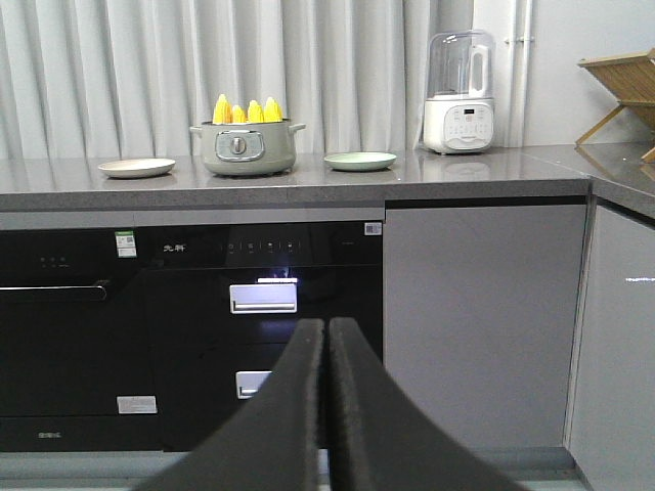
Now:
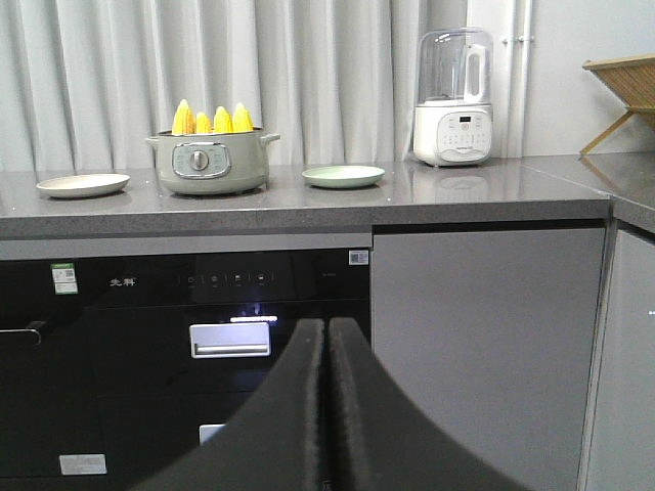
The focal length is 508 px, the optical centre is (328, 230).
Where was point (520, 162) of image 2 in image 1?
[520, 150]
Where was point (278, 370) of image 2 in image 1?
on the gripper
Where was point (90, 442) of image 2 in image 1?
[143, 385]
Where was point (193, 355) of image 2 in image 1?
[232, 311]
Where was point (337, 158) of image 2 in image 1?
[354, 146]
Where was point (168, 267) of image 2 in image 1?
[212, 235]
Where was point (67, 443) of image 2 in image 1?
[124, 385]
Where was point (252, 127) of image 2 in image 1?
[281, 118]
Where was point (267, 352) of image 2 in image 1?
[294, 309]
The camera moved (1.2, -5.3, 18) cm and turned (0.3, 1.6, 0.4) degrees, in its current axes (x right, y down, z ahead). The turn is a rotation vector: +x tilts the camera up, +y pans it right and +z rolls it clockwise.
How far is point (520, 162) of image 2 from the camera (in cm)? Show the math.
Match in image 1: (520, 150)
Lens distortion: small
Without the rotation = (520, 150) rotated by (-0.3, -1.6, -0.4) degrees = (503, 152)
Shift in x = 503 - 520 = -17 px
Pixels from centre = 503 - 328 = 175 px
Depth = (focal length × move right - pixels from centre × move ahead) / shift = (508 × 1.2 - 175 × 18) / (-17) = (609.6 - 3150) / (-17) = -2540.4 / (-17) = 149.4 cm
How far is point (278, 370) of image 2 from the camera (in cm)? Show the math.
Match in image 1: it moves with the camera, so can't triangulate
Depth by eye ≈ 9.0 cm
